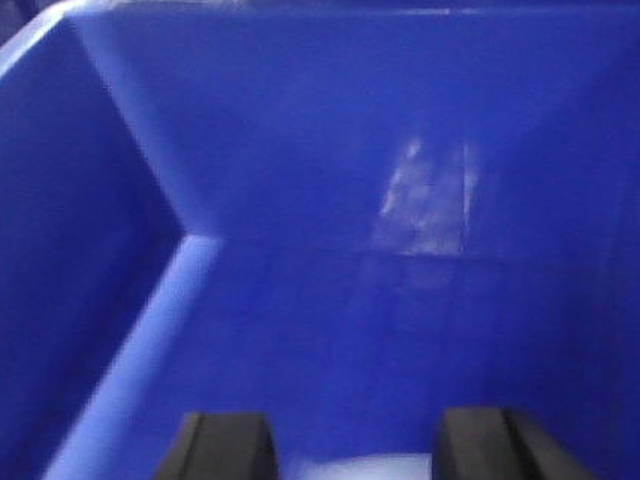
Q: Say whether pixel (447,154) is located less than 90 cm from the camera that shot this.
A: Yes.
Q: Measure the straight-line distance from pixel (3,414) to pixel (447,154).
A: Approx. 28.1 cm.
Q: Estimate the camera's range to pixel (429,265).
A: Approx. 48.6 cm.
